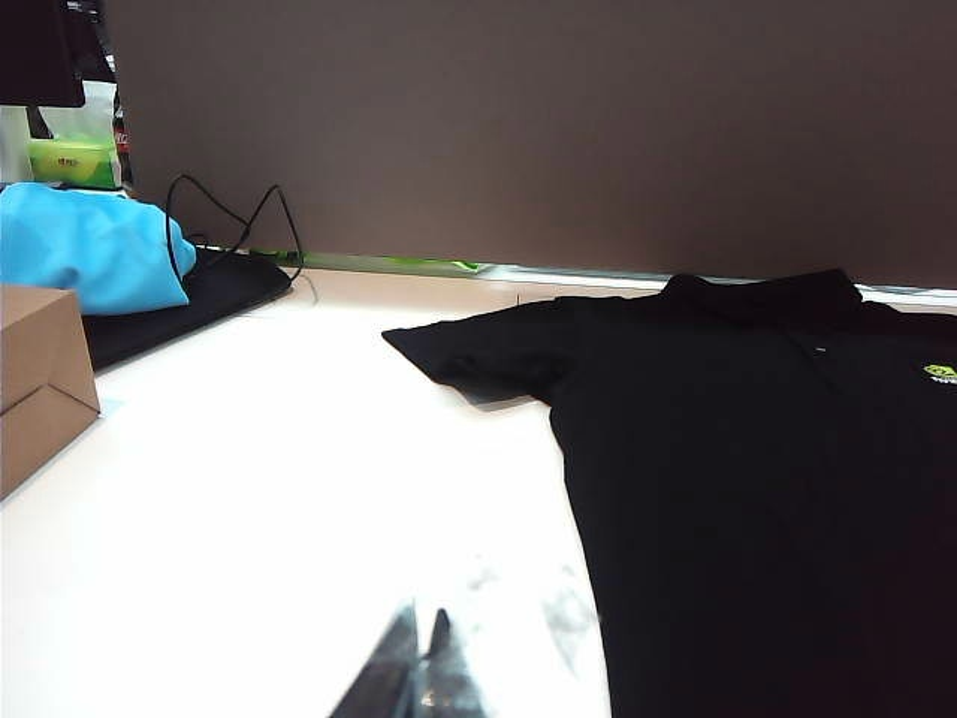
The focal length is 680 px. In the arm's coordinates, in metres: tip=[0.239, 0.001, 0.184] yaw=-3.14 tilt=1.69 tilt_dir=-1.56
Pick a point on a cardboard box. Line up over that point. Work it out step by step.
Cardboard box: pixel (41, 380)
Going straight down, the gripper lands: below the image
Gap right in the image ≈ -0.254 m
Gap up in the image ≈ 0.288 m
Image right, in the arm's axes = (cos(yaw), sin(yaw)) = (cos(-3.14), sin(-3.14)) = (-1.000, -0.002)
Image up, in the arm's axes = (-sin(yaw), cos(yaw)) = (0.002, -1.000)
Move = gap right × image right + gap up × image up = -0.254 × (-1.000, -0.002) + 0.288 × (0.002, -1.000) = (0.255, -0.287) m
New position = tip + move = (0.239, 0.001) + (0.255, -0.287) = (0.494, -0.286) m
Length of the move = √(0.255² + (-0.287)²) = 0.384 m
Lined up to begin with (within 0.02 m)? 0.384 ≥ 0.02, so no
